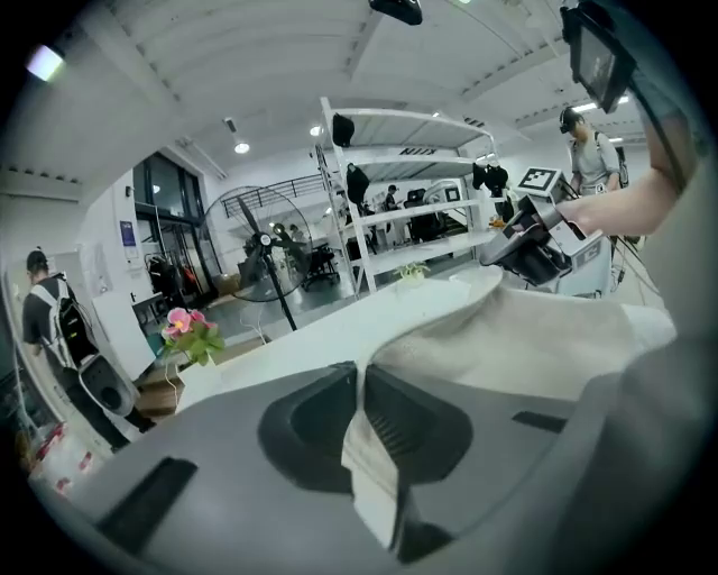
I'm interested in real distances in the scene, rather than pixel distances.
The direct distance between the point at (257, 357) and the point at (460, 169) works out to 230cm.
The camera depth at the point at (208, 308) is 323cm.
Comparing the point at (460, 169) with the point at (477, 252), the nearer to the camera is the point at (460, 169).
Measured from the camera, the point at (257, 357) is 31cm away.
The direct distance between the point at (393, 326) and the point at (208, 308) works out to 467cm.
Between the point at (206, 303) and the point at (350, 208), the distance is 470cm.
The difference in camera distance, the point at (206, 303) minus the point at (393, 326), is 320cm.
